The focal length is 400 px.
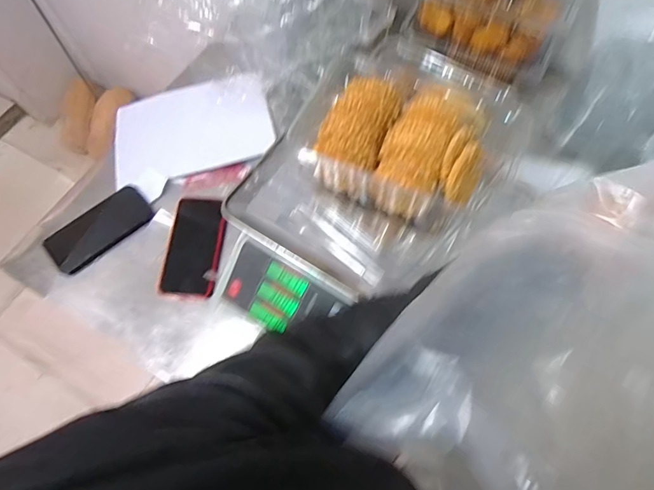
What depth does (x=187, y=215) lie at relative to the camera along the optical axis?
622 millimetres

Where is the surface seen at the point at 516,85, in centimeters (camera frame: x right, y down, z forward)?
(33.6, -28.3, 71.7)

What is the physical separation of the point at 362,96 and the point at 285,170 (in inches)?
5.11

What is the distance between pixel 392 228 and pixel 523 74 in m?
0.40

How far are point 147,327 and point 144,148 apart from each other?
0.31 m

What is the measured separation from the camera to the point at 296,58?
61.4 centimetres

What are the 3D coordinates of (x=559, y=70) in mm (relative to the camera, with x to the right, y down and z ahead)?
(400, -300, 697)

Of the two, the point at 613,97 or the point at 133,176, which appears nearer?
the point at 613,97

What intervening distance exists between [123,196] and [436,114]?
1.605 ft

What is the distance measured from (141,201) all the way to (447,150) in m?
0.47

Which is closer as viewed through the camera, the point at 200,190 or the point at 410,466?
the point at 410,466

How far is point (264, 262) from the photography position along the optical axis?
0.51 meters

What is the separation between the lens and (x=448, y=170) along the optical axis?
1.439 feet

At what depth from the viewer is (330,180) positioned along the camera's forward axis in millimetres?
481

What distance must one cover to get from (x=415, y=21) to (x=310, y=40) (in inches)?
7.97

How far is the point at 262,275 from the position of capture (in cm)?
51.0

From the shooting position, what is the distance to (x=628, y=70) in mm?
586

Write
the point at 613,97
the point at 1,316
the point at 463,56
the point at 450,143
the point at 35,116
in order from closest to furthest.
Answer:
1. the point at 450,143
2. the point at 613,97
3. the point at 463,56
4. the point at 1,316
5. the point at 35,116

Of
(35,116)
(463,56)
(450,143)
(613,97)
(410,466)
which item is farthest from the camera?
(35,116)

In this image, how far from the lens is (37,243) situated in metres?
0.63

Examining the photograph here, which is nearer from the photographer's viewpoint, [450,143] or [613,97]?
[450,143]

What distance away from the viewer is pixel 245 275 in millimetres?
519

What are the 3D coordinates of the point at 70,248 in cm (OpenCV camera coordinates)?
(-40.1, 0.6, 62.0)
